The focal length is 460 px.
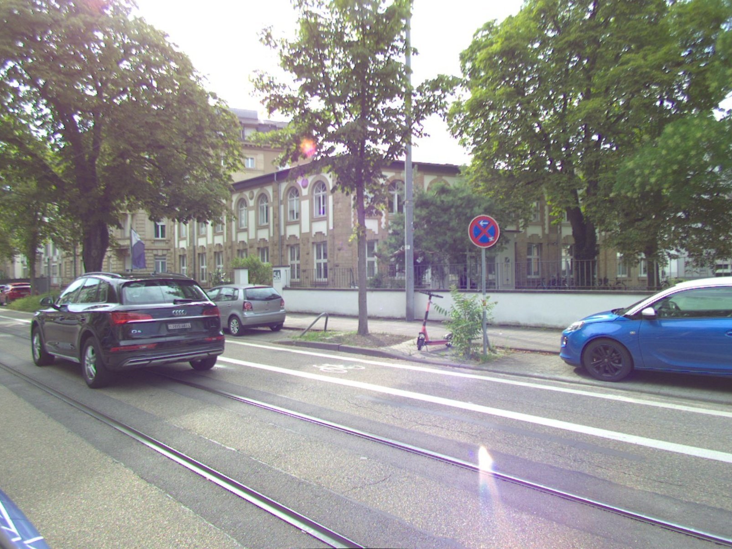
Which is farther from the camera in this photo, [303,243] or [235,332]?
[303,243]

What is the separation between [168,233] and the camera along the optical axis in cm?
4689

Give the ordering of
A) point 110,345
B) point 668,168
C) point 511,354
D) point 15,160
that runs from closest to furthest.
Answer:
point 110,345 → point 511,354 → point 668,168 → point 15,160

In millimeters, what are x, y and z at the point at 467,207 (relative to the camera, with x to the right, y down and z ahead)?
(4408, -2852, 19932)

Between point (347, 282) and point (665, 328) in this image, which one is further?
point (347, 282)

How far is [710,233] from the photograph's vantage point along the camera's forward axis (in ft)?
51.4

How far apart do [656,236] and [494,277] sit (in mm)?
11711

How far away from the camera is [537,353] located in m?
9.16

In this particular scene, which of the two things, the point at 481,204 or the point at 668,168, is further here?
the point at 481,204

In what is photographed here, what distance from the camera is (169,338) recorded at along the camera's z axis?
5393mm

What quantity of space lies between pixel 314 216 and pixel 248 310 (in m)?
21.3

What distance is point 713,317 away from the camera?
5.97 meters

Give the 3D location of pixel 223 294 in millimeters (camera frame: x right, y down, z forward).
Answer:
(-2195, 296, 6982)

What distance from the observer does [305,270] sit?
2731 cm

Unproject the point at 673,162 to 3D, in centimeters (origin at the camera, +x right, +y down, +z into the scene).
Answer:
(1000, -354, 1503)

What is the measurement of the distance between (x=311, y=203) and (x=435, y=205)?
9022 millimetres

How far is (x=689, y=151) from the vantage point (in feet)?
47.9

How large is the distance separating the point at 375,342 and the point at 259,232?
2209cm

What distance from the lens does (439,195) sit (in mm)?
21678

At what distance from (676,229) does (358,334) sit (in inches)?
511

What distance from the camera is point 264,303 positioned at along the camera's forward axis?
13149 millimetres

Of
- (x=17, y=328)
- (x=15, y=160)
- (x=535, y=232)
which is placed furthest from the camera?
(x=535, y=232)

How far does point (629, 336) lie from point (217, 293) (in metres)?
6.05
